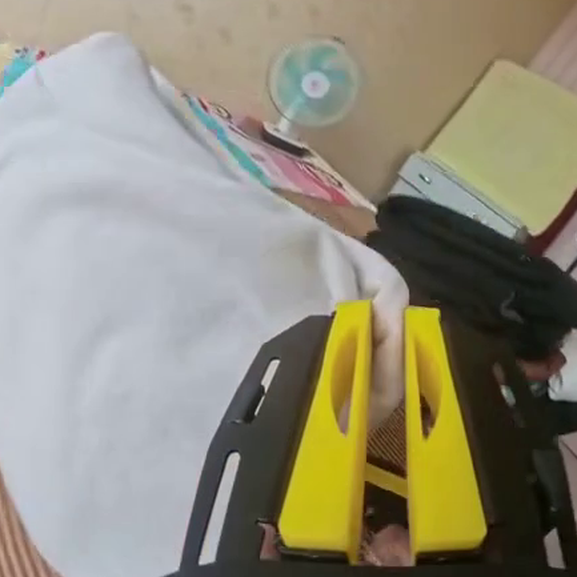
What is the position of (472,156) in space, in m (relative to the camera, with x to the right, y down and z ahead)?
(1.181, -0.910, 2.219)

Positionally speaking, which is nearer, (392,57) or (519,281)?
(519,281)

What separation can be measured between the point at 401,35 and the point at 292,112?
0.907m

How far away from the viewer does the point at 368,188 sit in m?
2.461

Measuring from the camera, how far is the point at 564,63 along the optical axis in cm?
212.8

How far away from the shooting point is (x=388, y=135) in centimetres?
224.7

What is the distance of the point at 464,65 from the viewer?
2124 millimetres

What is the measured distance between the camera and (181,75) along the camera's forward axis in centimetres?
148.6

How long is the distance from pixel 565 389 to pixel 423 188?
79.31 inches

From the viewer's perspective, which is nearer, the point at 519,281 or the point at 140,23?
the point at 519,281

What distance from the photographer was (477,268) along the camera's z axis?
1.640 ft

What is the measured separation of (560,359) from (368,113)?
6.289ft

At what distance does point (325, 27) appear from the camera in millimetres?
1602

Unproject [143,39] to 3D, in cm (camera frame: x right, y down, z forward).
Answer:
(-64.2, -97.8, 131.1)

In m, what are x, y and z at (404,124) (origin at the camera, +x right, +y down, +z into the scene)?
(0.706, -1.085, 2.254)

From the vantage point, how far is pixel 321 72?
1.418 meters

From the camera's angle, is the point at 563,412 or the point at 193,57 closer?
the point at 563,412

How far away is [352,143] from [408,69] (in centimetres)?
57.0

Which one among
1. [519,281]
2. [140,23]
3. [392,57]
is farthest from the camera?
[392,57]

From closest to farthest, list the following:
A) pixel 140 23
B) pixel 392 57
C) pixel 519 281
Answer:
pixel 519 281
pixel 140 23
pixel 392 57

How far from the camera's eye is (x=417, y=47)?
188.3cm

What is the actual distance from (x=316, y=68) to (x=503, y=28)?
174.8cm

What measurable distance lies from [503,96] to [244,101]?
174.9 centimetres
